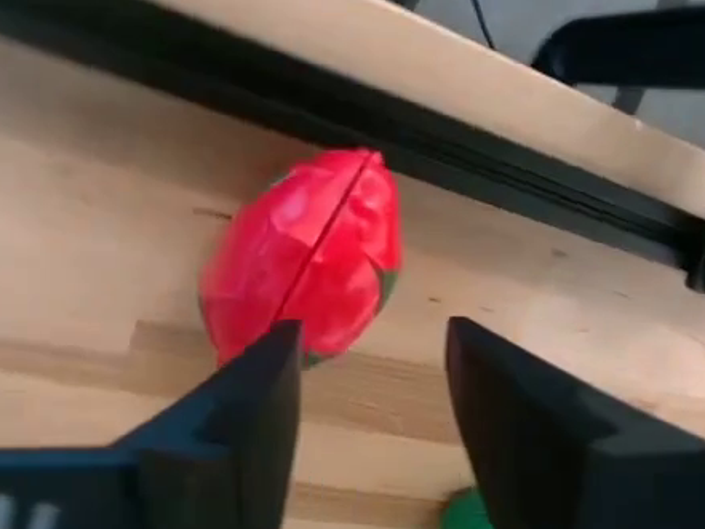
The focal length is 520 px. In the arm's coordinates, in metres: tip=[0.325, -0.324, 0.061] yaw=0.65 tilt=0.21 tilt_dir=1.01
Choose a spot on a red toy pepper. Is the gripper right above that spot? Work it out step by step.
Red toy pepper: pixel (306, 262)
Spot straight below the gripper: (370, 322)
Gap right in the picture ≈ -0.014 m
Gap up in the picture ≈ 0.016 m
Picture right, in the arm's axes = (cos(yaw), sin(yaw)) = (cos(0.65), sin(0.65)) = (0.796, 0.605)
Picture up, in the arm's axes = (-sin(yaw), cos(yaw)) = (-0.605, 0.796)
Move = gap right · picture right + gap up · picture up = -0.014 · (0.796, 0.605) + 0.016 · (-0.605, 0.796) = (-0.021, 0.004) m
New position = tip + move = (0.325, -0.324) + (-0.021, 0.004) = (0.304, -0.320) m
Length of the move = √((-0.021)² + 0.004²) = 0.021 m
Lined up (within 0.02 m)? 0.021 ≥ 0.02, so no
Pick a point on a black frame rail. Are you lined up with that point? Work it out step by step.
Black frame rail: pixel (262, 75)
Spot straight below the gripper: (370, 322)
Gap right in the picture ≈ -0.021 m
Gap up in the picture ≈ 0.053 m
Picture right, in the arm's axes = (cos(yaw), sin(yaw)) = (cos(0.65), sin(0.65)) = (0.796, 0.605)
Picture up, in the arm's axes = (-sin(yaw), cos(yaw)) = (-0.605, 0.796)
Move = gap right · picture right + gap up · picture up = -0.021 · (0.796, 0.605) + 0.053 · (-0.605, 0.796) = (-0.049, 0.029) m
New position = tip + move = (0.325, -0.324) + (-0.049, 0.029) = (0.276, -0.295) m
Length of the move = √((-0.049)² + 0.029²) = 0.057 m
Lined up (within 0.02 m)? 0.057 ≥ 0.02, so no
